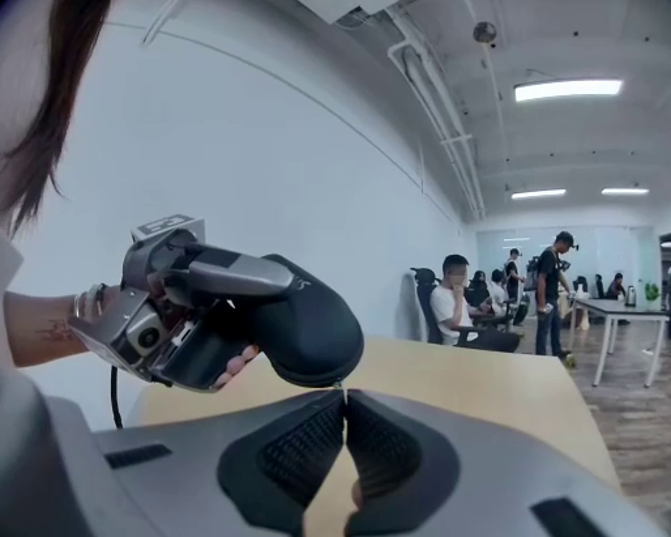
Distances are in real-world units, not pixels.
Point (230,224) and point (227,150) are 31 centimeters apart.
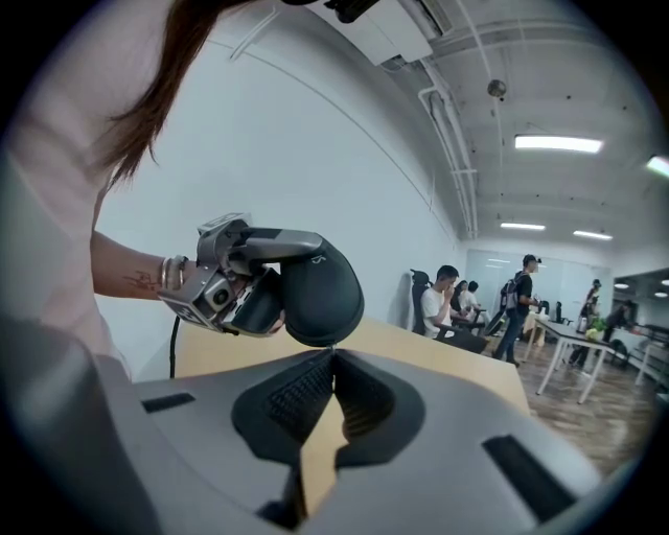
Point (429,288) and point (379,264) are 64 centimeters apart.
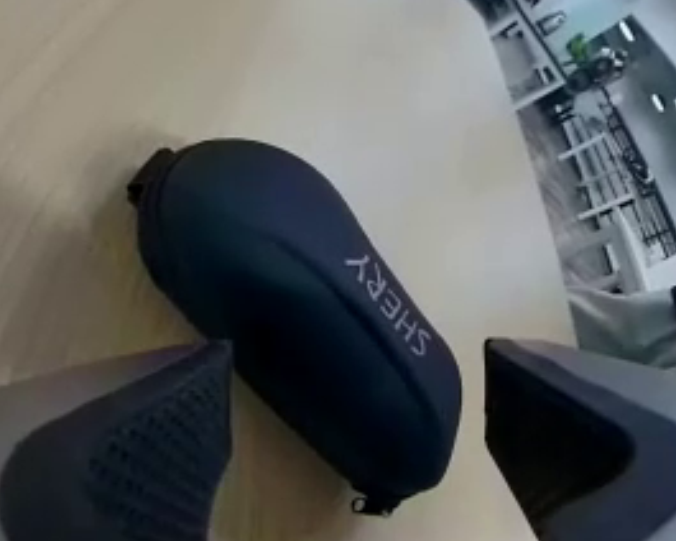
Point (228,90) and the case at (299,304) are 13 centimeters apart.
